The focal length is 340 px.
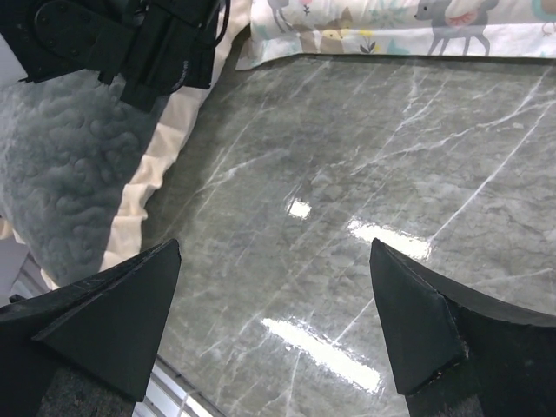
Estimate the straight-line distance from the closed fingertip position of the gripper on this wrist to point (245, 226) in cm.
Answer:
29.3

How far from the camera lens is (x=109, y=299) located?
9.2cm

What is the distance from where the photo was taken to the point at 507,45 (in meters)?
0.313

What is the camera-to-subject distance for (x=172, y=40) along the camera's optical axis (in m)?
0.269

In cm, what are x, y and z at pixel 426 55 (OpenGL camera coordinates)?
(15.3, 16.3, -36.4)

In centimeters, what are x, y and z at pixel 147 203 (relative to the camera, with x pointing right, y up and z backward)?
(-22.1, 0.5, -54.7)

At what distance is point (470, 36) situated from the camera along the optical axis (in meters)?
0.328

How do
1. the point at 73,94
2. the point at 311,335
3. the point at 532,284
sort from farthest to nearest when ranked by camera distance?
the point at 73,94 > the point at 311,335 > the point at 532,284

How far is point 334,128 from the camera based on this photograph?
16.39 inches

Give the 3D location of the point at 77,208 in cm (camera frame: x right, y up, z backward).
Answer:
(-26.0, -0.3, -42.5)

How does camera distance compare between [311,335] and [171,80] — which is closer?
[171,80]

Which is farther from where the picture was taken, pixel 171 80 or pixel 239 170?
pixel 239 170

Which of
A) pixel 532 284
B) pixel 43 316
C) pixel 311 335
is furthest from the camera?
pixel 311 335

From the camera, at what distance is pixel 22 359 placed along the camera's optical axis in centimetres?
6.2

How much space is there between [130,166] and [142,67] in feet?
0.664

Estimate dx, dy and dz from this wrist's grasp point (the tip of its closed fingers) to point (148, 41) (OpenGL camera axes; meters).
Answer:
(-0.100, 0.146, -0.111)

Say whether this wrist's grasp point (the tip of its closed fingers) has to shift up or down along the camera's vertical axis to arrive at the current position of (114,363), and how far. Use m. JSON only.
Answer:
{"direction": "down", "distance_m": 0.025}

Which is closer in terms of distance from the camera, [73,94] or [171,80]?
[171,80]

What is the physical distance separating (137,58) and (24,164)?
10.72 inches

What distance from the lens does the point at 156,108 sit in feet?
1.466

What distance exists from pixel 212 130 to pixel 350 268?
0.303 metres

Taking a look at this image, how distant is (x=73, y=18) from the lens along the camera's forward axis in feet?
0.711

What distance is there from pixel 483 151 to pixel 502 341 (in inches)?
12.57

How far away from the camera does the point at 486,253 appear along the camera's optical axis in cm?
30.1

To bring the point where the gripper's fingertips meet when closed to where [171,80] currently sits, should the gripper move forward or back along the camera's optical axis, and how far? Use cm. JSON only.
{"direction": "forward", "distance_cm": 13.9}

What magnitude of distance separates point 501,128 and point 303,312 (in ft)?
0.885

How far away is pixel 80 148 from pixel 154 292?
37.3 centimetres
